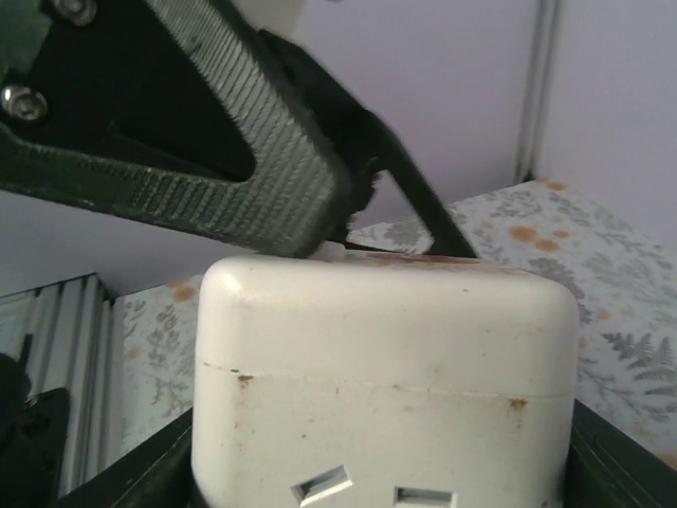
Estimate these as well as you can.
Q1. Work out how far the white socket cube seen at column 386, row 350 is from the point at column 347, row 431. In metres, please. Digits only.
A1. 0.013

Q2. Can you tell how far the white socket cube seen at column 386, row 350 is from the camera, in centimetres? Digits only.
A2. 6.2

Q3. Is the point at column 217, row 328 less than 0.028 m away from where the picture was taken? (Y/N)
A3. N

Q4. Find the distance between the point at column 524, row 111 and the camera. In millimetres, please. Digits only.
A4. 751

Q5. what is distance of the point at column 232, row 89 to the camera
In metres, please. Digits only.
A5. 0.076

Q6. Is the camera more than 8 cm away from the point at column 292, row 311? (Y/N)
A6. N

